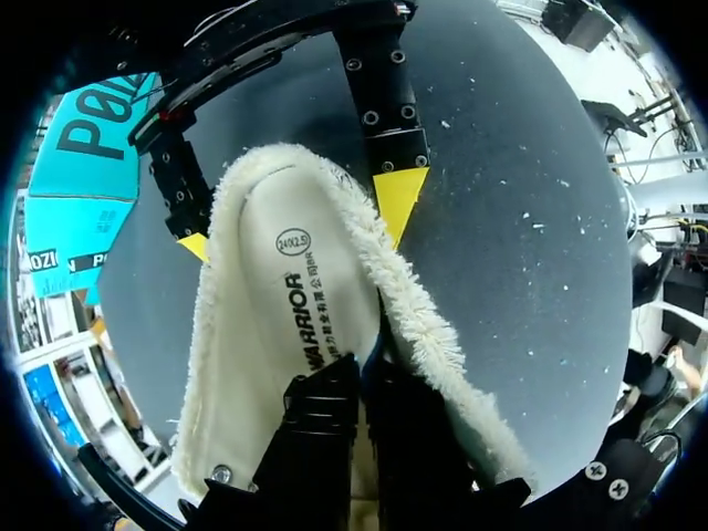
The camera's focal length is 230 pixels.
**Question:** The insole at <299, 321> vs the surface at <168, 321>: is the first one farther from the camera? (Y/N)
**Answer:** N

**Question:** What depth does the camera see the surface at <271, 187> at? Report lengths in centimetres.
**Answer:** ~9.2 cm

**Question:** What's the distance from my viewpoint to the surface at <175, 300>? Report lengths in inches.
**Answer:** ~5.9 in

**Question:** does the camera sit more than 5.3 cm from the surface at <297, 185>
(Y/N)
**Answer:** Y

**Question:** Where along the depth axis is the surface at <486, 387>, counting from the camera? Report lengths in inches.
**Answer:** ~4.5 in

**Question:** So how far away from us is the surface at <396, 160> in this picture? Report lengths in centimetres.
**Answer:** ~6.9 cm

